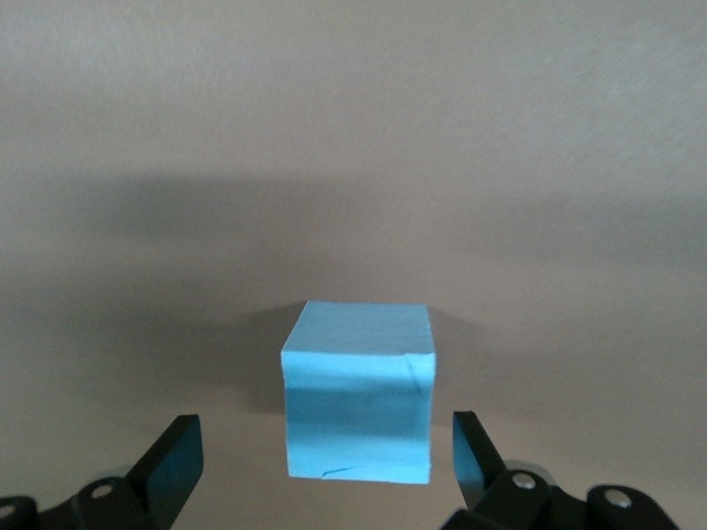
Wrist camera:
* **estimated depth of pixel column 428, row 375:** 16 cm
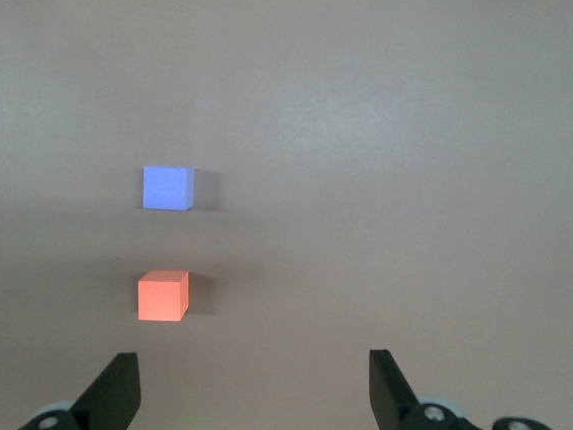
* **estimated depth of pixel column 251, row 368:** 66 cm
